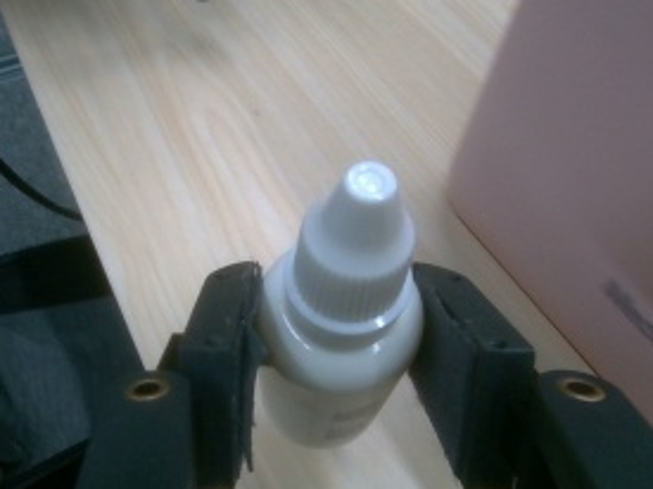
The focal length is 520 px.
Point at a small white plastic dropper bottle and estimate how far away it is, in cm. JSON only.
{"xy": [338, 321], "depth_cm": 8.0}
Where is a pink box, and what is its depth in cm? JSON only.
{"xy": [630, 122], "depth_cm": 12.4}
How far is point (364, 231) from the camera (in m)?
0.069
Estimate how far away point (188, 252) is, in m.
0.191
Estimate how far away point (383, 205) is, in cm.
6.7
